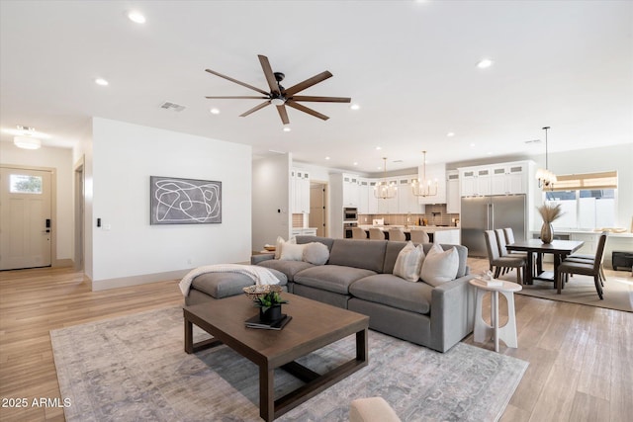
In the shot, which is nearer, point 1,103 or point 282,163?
point 1,103

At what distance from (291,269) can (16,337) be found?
307cm

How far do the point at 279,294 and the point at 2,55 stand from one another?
373 centimetres

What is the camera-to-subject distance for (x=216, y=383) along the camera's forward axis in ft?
7.46

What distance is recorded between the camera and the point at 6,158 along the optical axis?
6609mm

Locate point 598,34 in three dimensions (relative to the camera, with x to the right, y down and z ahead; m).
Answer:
(2.52, -1.58, 2.67)

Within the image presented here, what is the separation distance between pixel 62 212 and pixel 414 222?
32.7 ft

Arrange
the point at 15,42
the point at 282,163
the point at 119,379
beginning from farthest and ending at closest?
the point at 282,163
the point at 15,42
the point at 119,379

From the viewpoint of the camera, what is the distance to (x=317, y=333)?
2160mm

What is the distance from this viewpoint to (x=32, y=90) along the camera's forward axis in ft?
12.8

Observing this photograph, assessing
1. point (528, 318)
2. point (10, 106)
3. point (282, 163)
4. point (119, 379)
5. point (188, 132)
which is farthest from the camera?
point (282, 163)

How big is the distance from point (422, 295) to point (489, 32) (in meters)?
2.47

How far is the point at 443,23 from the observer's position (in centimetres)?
253

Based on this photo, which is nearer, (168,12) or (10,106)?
(168,12)

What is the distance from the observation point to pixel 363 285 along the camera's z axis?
339 centimetres

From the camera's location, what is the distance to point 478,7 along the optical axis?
2330mm

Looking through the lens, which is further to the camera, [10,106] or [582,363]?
[10,106]

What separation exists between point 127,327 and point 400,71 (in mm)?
4239

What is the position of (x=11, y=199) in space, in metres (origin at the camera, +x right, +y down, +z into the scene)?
(-6.86, -0.27, 6.73)

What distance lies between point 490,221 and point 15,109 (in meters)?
10.1

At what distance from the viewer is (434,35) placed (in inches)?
106

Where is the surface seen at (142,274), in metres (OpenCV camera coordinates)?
(-3.16, 1.15, 5.45)

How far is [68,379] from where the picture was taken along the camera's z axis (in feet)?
7.67
